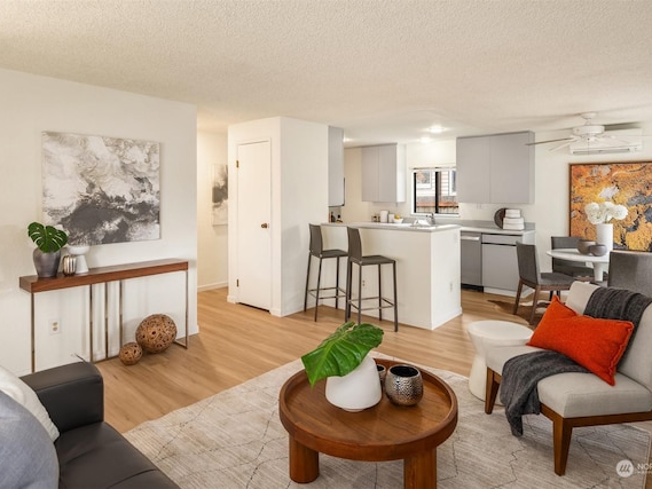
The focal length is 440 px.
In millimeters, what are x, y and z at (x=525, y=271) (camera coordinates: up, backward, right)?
(-304, -4769, 2206)

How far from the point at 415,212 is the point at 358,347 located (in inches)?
233

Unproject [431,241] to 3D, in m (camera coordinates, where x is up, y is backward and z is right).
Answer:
(0.04, -4.41, 1.07)

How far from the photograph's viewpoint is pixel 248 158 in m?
5.27

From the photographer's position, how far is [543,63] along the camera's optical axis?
300 centimetres

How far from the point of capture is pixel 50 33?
2.55m

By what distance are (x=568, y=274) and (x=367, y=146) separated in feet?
12.8

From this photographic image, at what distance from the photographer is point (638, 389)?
209cm

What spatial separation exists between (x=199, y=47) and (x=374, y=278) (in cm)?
305

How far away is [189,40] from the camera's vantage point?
2.62 meters

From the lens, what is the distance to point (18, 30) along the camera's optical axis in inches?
98.2

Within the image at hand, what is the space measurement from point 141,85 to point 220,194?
9.47 ft

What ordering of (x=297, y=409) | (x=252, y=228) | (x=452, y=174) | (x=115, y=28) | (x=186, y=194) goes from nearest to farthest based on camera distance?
(x=297, y=409), (x=115, y=28), (x=186, y=194), (x=252, y=228), (x=452, y=174)

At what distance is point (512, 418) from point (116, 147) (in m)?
3.64

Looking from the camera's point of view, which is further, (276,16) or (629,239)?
(629,239)

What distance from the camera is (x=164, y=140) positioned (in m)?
4.15

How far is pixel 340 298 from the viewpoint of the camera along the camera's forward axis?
5.26 meters

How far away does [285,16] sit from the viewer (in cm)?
228

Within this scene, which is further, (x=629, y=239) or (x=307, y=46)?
(x=629, y=239)

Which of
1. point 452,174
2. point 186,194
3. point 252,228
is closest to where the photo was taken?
point 186,194

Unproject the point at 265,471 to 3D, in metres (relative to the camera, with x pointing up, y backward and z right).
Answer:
(-1.14, -2.19, -0.30)

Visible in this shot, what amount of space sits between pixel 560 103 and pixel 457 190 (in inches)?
98.6

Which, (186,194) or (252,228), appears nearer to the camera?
(186,194)
